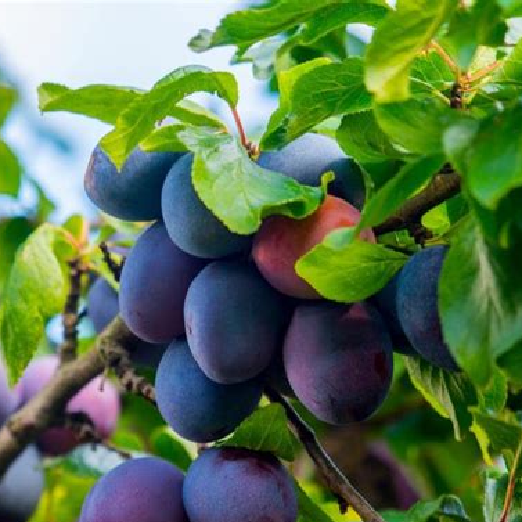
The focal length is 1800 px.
* **depth at the red-blushed plum @ (233, 321) (cm):** 65.7
* **estimated depth of the green leaf @ (490, 294) (cm):** 59.3
* **measured depth of the spot at (107, 197) (cm):** 69.6
* **spatial distance the red-blushed plum @ (233, 321) to the spot at (140, 133) (cm):** 7.6
* **range to the spot at (320, 225) (cm):** 64.4
